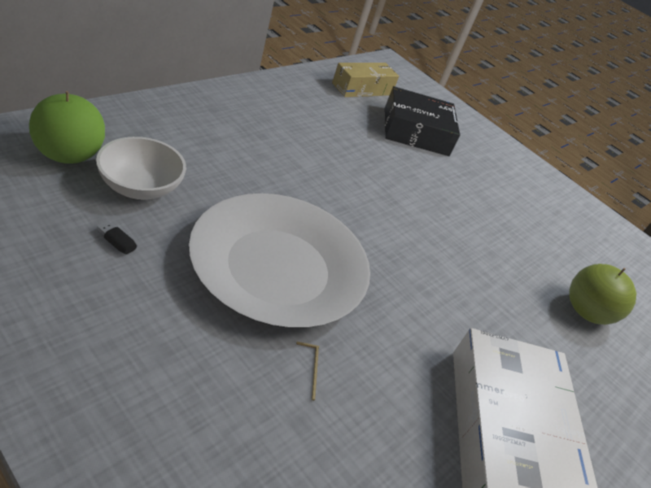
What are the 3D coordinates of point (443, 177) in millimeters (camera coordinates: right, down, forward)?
(155, -87, 777)

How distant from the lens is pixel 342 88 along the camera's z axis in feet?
2.813

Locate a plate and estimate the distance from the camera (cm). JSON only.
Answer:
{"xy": [279, 260], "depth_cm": 58.1}

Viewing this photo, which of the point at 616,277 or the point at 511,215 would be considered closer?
the point at 616,277

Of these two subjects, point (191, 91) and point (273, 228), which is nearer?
point (273, 228)

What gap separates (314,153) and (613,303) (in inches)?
14.81

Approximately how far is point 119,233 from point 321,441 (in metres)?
0.258

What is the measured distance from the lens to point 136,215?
1.894ft

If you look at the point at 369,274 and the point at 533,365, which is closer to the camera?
the point at 533,365

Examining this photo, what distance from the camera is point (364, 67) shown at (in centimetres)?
86.9

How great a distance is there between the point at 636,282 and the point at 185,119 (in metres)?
0.581

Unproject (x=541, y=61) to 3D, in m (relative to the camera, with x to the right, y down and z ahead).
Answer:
(1.107, -0.936, 3.051)

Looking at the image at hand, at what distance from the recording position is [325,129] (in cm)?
78.3

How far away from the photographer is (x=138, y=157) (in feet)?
2.046

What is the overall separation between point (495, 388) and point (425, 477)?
0.305ft

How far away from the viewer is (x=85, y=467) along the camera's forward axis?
15.67 inches

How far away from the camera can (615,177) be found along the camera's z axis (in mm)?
2345

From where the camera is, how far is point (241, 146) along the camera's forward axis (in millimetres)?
705
